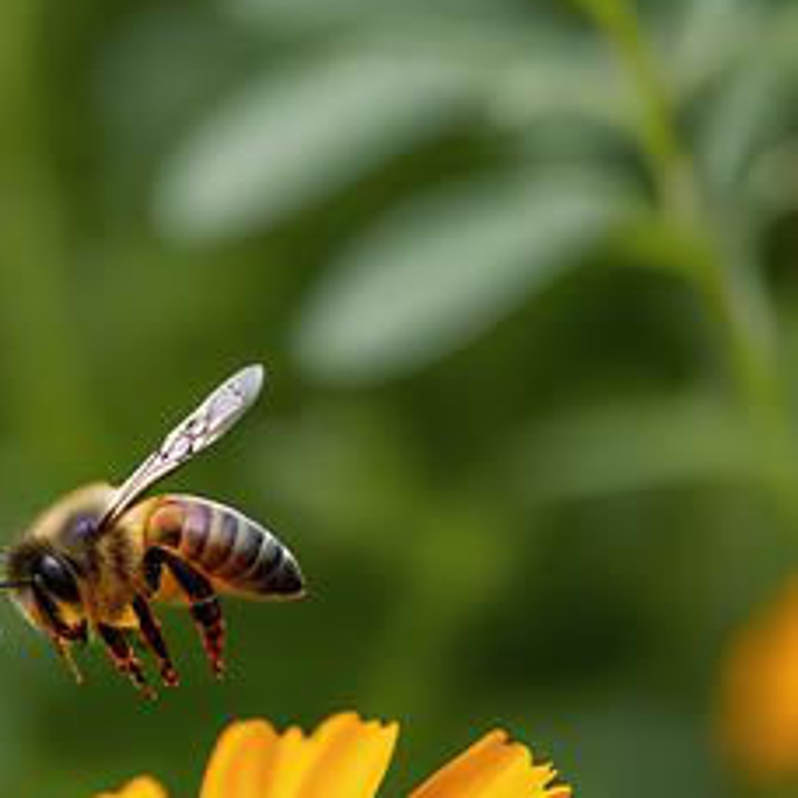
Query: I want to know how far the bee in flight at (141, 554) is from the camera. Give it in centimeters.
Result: 23.9 centimeters.
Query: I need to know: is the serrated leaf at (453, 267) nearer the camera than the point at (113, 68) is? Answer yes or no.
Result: Yes.
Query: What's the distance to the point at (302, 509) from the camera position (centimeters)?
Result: 39.9 centimeters.
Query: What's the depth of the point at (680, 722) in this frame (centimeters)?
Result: 38.2 centimeters.
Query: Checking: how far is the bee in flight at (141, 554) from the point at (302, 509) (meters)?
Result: 0.161 meters.
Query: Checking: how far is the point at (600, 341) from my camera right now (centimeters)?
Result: 43.5 centimeters.
